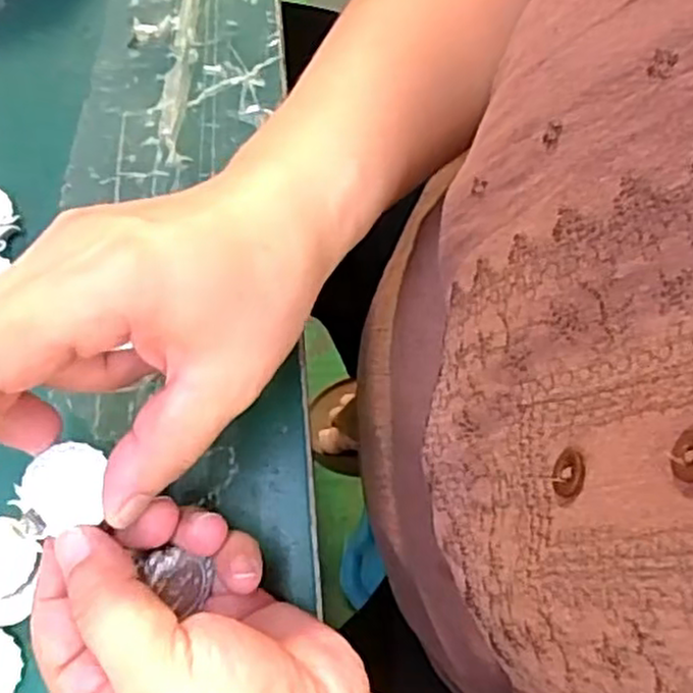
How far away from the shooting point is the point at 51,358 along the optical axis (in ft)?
0.612

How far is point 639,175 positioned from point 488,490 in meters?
0.102

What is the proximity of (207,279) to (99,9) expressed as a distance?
198mm

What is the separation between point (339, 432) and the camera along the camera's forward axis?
0.802 metres

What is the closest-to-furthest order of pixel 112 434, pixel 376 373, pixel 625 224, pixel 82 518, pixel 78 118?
1. pixel 625 224
2. pixel 82 518
3. pixel 112 434
4. pixel 78 118
5. pixel 376 373

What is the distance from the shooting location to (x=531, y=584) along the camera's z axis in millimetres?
200

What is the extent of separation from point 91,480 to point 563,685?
0.147 m

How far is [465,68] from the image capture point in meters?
0.265

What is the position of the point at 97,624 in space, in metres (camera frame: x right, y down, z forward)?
(-0.067, 0.075, 0.199)

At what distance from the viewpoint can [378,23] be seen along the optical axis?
264 mm

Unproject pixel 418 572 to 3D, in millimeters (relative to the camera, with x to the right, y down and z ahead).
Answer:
(33, 102, 334)

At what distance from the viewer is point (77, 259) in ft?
0.621

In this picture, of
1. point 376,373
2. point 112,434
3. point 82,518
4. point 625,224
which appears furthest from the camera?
point 376,373

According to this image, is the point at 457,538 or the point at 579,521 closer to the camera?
the point at 579,521

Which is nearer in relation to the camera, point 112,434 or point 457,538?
point 457,538

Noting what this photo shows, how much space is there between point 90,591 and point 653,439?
0.503 ft

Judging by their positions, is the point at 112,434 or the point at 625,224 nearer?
the point at 625,224

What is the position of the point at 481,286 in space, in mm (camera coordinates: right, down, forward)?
(42, -18, 229)

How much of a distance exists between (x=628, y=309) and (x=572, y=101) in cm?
5.7

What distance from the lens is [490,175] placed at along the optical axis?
0.226 m

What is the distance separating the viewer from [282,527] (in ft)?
0.913

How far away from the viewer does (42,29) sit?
1.077ft

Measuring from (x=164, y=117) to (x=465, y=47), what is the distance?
5.23 inches
